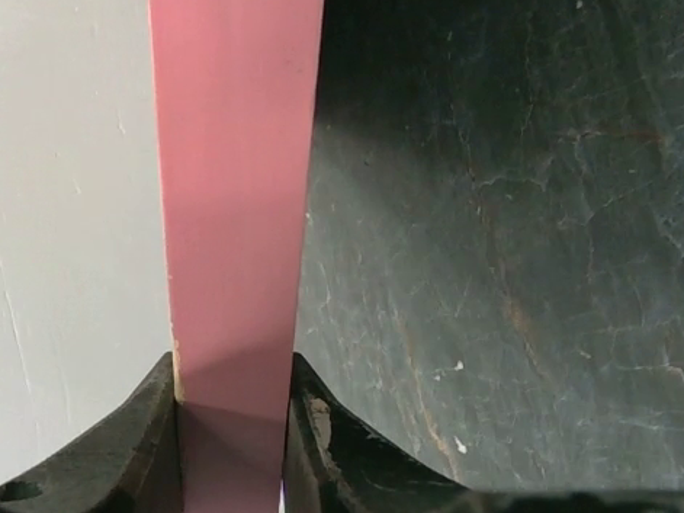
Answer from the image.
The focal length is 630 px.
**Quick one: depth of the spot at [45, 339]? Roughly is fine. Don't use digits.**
Fifty-seven centimetres

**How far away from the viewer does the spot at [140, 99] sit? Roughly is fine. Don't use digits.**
Fifty-nine centimetres

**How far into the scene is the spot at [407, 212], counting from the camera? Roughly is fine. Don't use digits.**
Thirty-six centimetres

